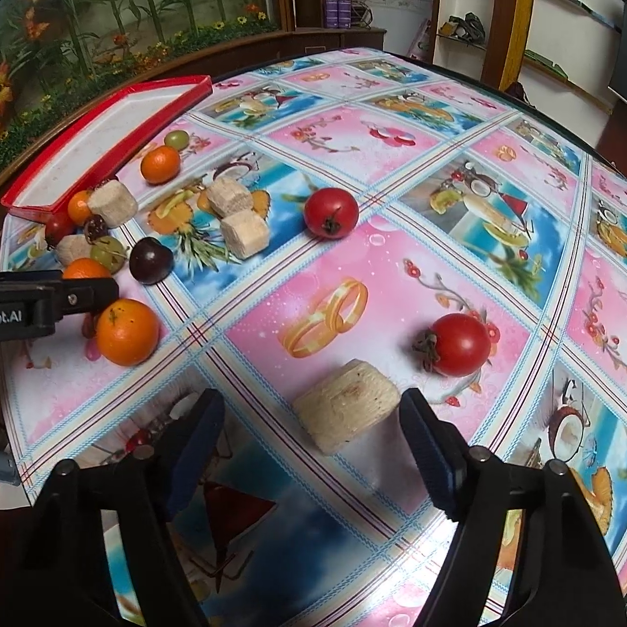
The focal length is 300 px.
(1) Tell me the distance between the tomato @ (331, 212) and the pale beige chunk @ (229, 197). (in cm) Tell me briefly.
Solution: Around 6.4 cm, point to point.
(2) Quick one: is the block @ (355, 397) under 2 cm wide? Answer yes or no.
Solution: no
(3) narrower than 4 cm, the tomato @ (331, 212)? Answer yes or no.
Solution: yes
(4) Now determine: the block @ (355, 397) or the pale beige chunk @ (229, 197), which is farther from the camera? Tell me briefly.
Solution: Farther: the pale beige chunk
